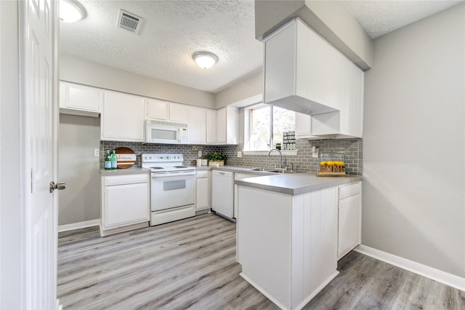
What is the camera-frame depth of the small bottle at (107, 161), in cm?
294.1
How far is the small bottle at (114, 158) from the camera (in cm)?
299.9
